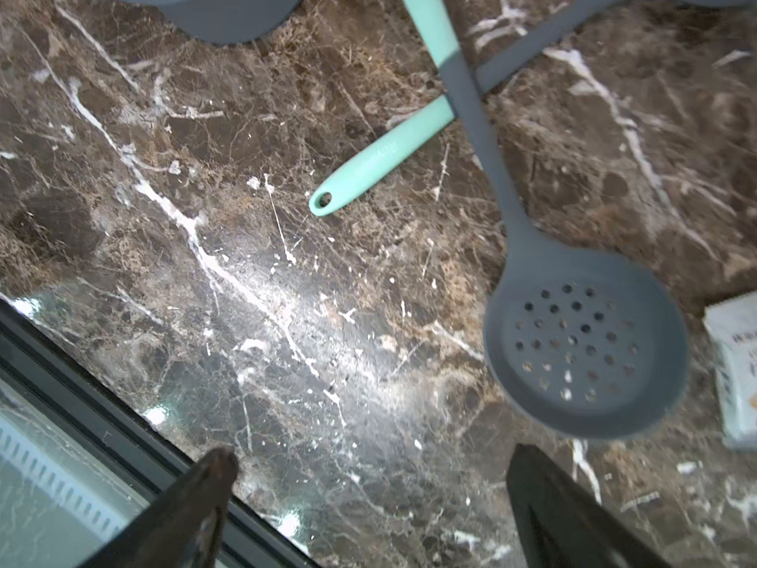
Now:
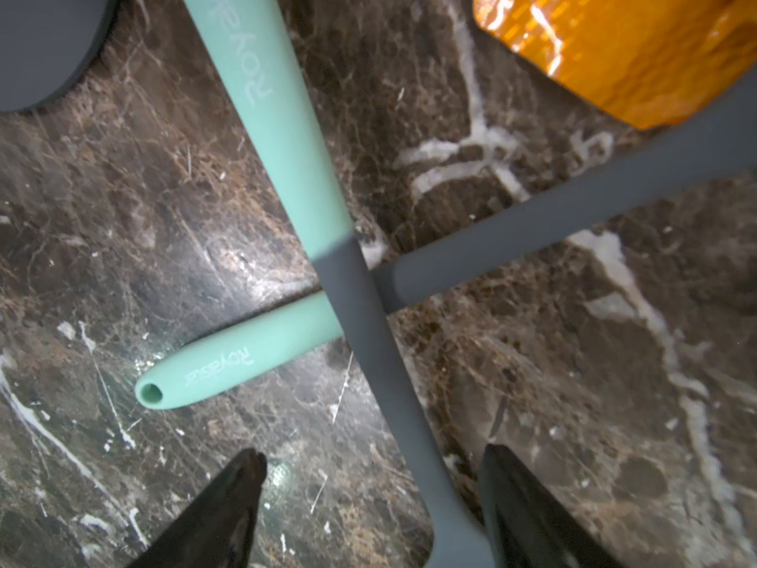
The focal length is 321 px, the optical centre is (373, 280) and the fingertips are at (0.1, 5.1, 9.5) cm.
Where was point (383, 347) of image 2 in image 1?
[481, 116]
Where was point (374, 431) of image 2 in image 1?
[462, 199]
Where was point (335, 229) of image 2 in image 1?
[452, 45]
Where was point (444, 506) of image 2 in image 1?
[521, 226]
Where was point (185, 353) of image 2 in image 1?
[349, 162]
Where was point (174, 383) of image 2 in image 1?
[341, 185]
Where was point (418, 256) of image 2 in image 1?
[488, 64]
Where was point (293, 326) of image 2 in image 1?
[423, 121]
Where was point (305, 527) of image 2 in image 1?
[418, 289]
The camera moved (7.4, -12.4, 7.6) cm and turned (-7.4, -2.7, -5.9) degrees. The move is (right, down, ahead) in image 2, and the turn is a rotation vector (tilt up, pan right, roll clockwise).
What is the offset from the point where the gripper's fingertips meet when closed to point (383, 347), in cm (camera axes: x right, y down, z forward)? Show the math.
Same point in image 1: (481, 116)
Lens distortion: small, but non-square pixels can throw off triangulation
Depth by eye ≈ 9.0 cm
Right of the camera = (x - centre x) × depth / focal length = (383 - 373) × 9.0 / 321 = 0.3 cm
Down from the camera = (y - centre y) × depth / focal length = (347 - 280) × 9.0 / 321 = 1.9 cm
Offset = (right, down, depth) - fingertips = (0.3, 1.9, 9.0) - (0.1, 5.1, 9.5) = (0.2, -3.2, -0.5) cm
Would the fingertips close on that exact spot? no
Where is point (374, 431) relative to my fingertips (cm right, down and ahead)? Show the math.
Same point in image 1: (462, 199)
Lens distortion: small
With the camera's turn undone = (462, 199) rotated by (7.4, 2.7, 5.9) degrees = (493, 163)
Disparity in y = 163 - 431 = -268 px
Pixels from centre = 163 - 280 = -117 px
Depth = (focal length × move down - pixels from centre × move ahead) / disparity = (321 × (-12.4) - (-117) × 7.6) / (-268) = (-3980.4 - (-889.2)) / (-268) = -3091.2 / (-268) = 11.5 cm
Right of the camera ≈ 0.0 cm
Down from the camera ≈ 5.0 cm
Offset = (right, down, depth) - fingertips = (0.0, 5.0, 11.5) - (0.1, 5.1, 9.5) = (-0.1, -0.1, 2.0) cm
Would the fingertips close on that exact spot? no
